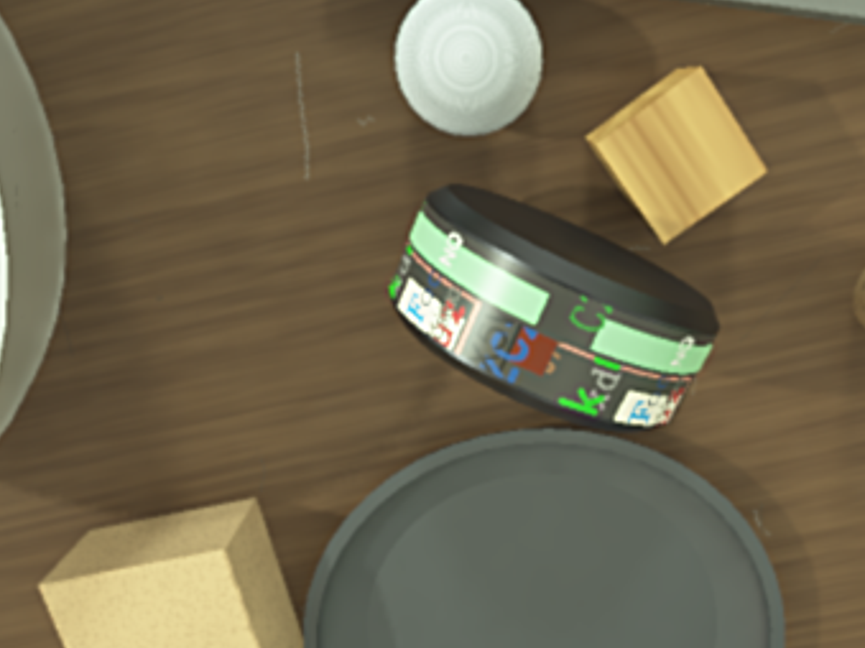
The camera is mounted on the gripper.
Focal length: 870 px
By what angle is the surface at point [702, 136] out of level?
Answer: 0°
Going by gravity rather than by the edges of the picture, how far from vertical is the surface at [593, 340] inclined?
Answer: 83°
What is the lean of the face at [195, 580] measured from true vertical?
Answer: 90°
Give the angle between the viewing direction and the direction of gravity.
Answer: 16°
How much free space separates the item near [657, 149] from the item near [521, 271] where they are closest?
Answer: 0.8 centimetres
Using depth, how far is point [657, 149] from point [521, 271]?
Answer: 6.6 centimetres
